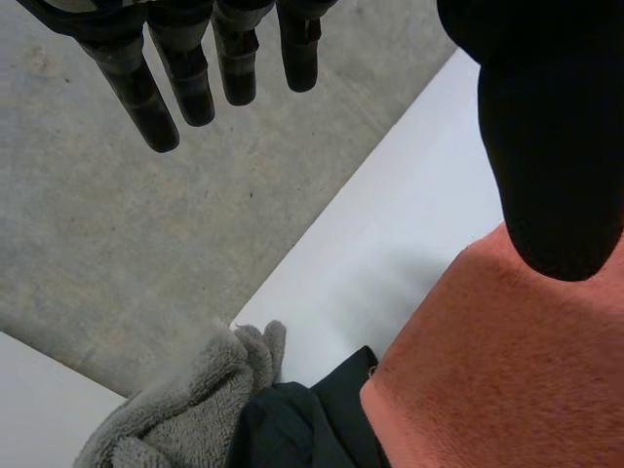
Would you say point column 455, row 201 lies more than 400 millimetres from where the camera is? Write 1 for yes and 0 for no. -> 0
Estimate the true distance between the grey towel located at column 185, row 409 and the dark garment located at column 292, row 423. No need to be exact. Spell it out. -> eighty-three millimetres
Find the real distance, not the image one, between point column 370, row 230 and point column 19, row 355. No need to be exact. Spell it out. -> four hundred ninety millimetres
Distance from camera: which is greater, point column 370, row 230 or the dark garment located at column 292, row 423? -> point column 370, row 230
